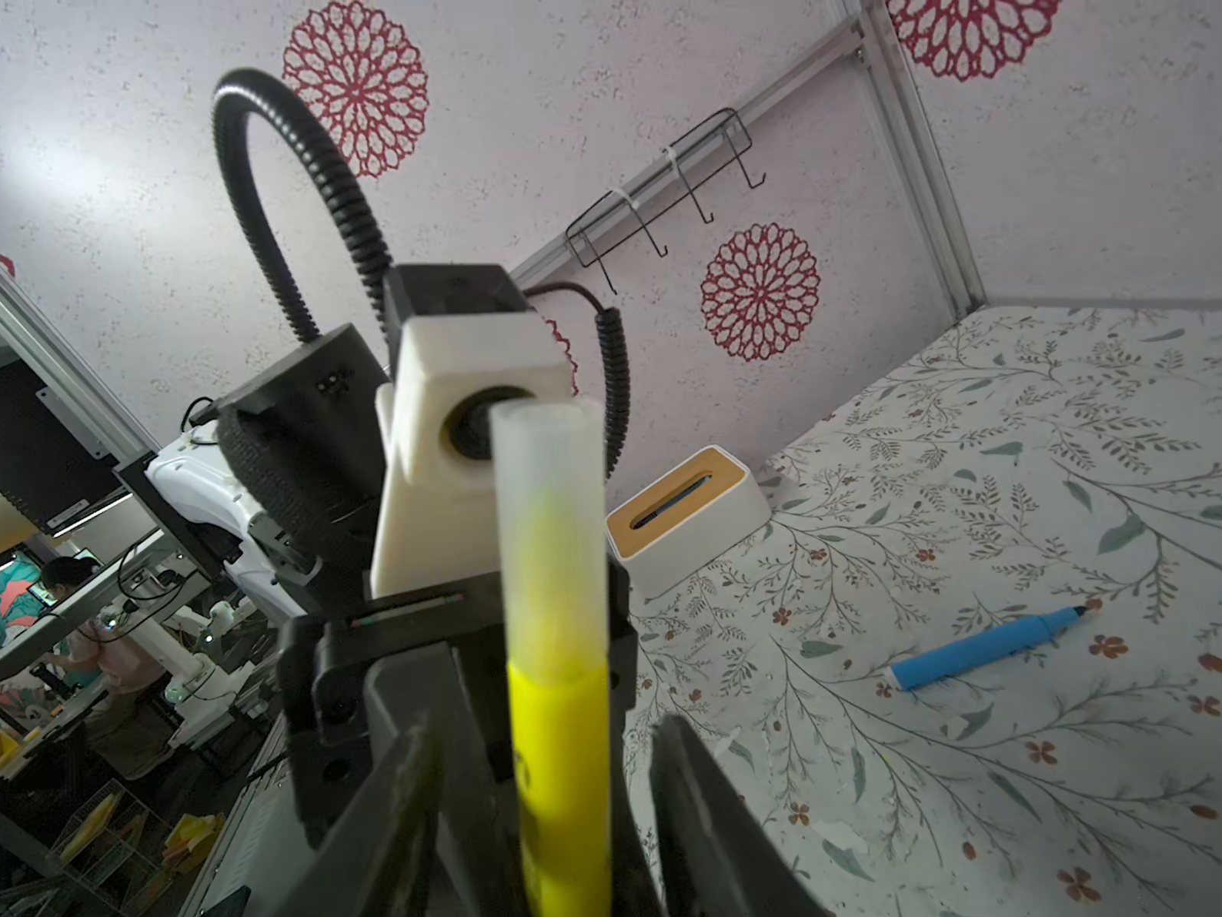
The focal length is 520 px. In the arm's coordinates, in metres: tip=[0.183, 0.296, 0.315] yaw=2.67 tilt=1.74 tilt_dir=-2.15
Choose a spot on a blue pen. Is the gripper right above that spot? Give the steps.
Blue pen: at (989, 647)
Where the gripper would land: (595, 813)
Offset right in the picture ≈ 0.172 m
Offset up in the picture ≈ 0.217 m
Picture right, in the arm's axes = (cos(yaw), sin(yaw)) = (cos(2.67), sin(2.67)) = (-0.891, 0.454)
Picture up, in the arm's axes = (-sin(yaw), cos(yaw)) = (-0.454, -0.891)
Move = offset right * picture right + offset up * picture up = 0.172 * (-0.891, 0.454) + 0.217 * (-0.454, -0.891) = (-0.252, -0.115) m
Target = tip + move = (0.183, 0.296) + (-0.252, -0.115) = (-0.069, 0.181) m
Length of the move = sqrt((-0.252)^2 + (-0.115)^2) = 0.277 m
Lined up (within 0.02 m)? 0.277 >= 0.02, so no
